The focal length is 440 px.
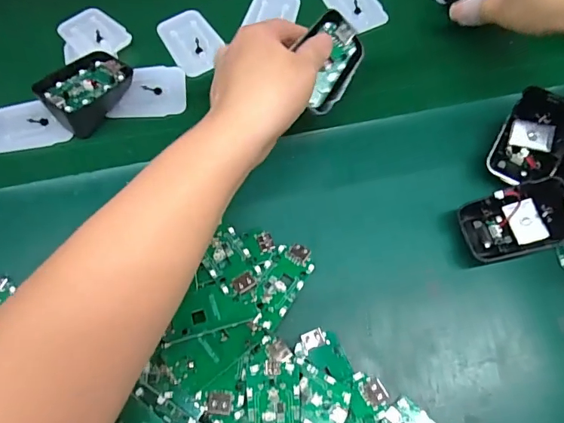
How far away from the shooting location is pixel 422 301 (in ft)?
0.972

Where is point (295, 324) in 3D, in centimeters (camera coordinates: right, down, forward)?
(0.9, 7.5, 29.0)

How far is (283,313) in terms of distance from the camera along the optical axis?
0.283 metres

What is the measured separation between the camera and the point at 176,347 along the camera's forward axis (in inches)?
10.22

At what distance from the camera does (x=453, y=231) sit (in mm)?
307

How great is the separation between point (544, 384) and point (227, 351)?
205 millimetres

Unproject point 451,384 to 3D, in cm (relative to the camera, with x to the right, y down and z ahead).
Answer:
(10.7, 11.0, 28.1)

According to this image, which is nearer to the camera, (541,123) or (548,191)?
(548,191)

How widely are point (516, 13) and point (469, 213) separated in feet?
0.467

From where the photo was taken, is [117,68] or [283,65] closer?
[283,65]

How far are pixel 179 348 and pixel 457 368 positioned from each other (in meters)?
0.177

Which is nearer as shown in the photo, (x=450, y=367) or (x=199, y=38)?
(x=450, y=367)

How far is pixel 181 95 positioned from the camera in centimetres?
36.4

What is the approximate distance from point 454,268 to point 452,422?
96 mm

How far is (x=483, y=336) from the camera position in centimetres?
29.2

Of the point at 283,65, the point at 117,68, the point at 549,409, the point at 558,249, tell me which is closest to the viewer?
the point at 283,65

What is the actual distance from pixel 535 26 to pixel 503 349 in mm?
216

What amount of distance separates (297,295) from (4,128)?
0.267m

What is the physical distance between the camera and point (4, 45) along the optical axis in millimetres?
1270

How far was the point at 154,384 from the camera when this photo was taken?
0.258 metres

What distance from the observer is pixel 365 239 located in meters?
0.310

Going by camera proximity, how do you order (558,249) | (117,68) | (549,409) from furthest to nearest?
1. (117,68)
2. (558,249)
3. (549,409)

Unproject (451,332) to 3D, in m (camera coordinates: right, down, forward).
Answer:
(0.111, 0.080, 0.291)
